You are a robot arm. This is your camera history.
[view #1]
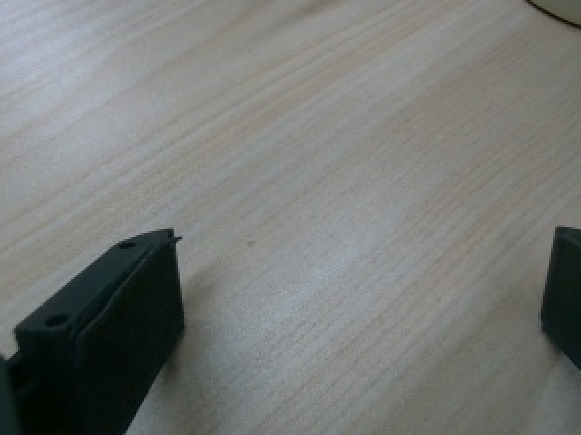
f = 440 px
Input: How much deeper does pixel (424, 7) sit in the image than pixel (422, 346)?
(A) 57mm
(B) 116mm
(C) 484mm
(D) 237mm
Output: A
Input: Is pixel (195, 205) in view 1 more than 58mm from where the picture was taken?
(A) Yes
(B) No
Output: A
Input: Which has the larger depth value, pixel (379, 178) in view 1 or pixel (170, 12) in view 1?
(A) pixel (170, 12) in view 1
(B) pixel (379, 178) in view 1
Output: A
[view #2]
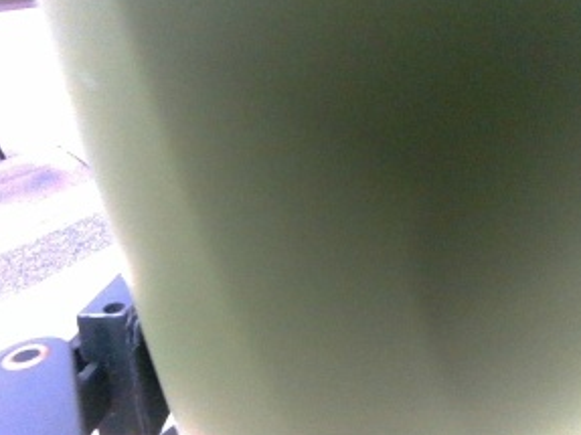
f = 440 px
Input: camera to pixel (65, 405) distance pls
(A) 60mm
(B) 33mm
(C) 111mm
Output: A
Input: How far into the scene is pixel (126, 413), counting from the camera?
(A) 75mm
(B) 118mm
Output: A
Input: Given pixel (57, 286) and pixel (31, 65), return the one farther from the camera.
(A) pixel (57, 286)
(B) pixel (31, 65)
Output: B
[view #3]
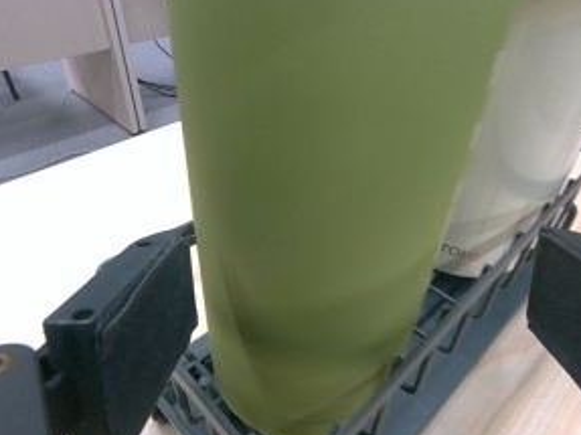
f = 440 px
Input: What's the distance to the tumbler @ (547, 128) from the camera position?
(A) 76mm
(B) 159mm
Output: B
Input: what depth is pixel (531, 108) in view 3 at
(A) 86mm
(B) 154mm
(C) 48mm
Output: B
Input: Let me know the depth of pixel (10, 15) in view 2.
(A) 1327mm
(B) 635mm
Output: A
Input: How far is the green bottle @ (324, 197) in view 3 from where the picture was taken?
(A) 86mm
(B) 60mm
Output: A
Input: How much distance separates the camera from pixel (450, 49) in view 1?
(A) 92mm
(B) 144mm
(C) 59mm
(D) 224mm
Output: B
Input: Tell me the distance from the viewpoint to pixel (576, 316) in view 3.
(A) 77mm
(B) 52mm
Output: A
